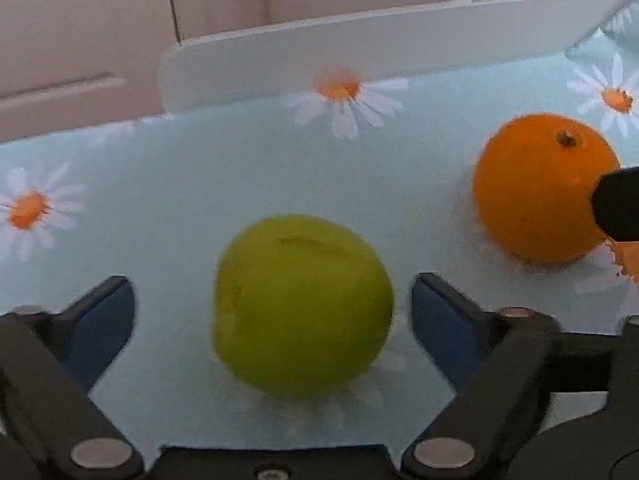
Q: Which way should the wrist camera pan, left or right, to push the big orange seen at <538, 171> out of the image soonest?
A: Left.
Q: A robot computes the horizontal offset from the green apple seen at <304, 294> to the big orange seen at <538, 171> in image pixels, with x increasing rightward. Is that offset positive or negative?
A: Positive.
Q: Turn the image a quarter turn anticlockwise: which of the big orange seen at <538, 171> or the green apple is then nearer the right-hand edge?
A: The green apple.
